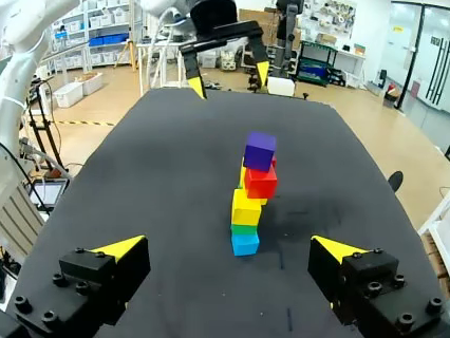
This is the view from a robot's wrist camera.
**Hey, the place where the blue cube at (245, 243) is: how would the red cube at (259, 184) have to move to get there, in the camera's left/right, up/down and forward/back?**
left by 1.3 centimetres, down by 7.9 centimetres and forward by 3.0 centimetres

**the spot where the purple cube at (262, 145) is: what camera-relative move (left/right, up/down, forward/back) gets the red cube at (259, 184) there?**
right by 0.3 centimetres, up by 4.2 centimetres and back by 0.5 centimetres

**Camera directions only: what left/right, up/down and forward/back move takes the red cube at (259, 184) to the yellow cube at (245, 208)?**
left by 1.5 centimetres, down by 2.7 centimetres and forward by 0.3 centimetres

